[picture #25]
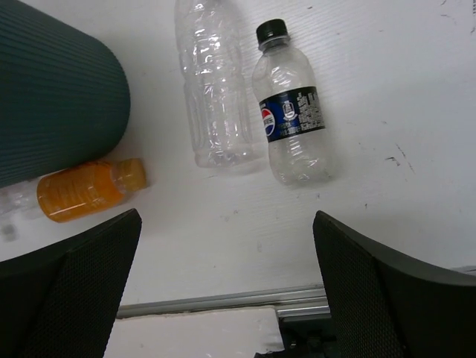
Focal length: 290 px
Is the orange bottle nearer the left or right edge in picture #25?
left
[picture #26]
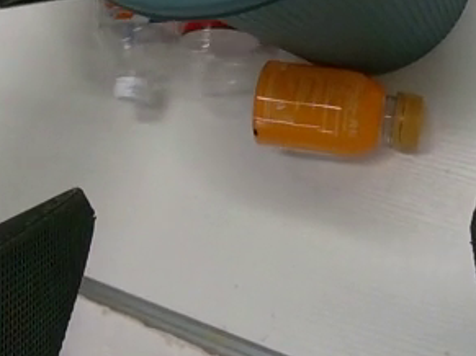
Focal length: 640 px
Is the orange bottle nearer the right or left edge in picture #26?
right
